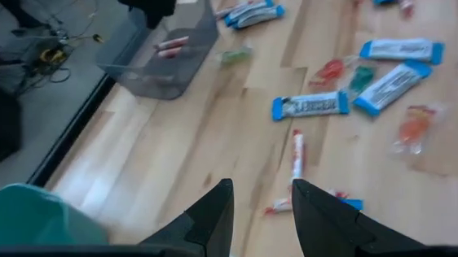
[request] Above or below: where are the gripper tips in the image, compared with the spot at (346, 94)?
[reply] Below
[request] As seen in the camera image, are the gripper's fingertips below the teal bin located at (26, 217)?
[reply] No
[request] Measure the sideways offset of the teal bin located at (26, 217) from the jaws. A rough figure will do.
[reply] Left 29 cm
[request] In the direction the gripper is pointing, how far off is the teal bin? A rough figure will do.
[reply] 19 cm
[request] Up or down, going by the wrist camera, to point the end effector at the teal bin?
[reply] Down
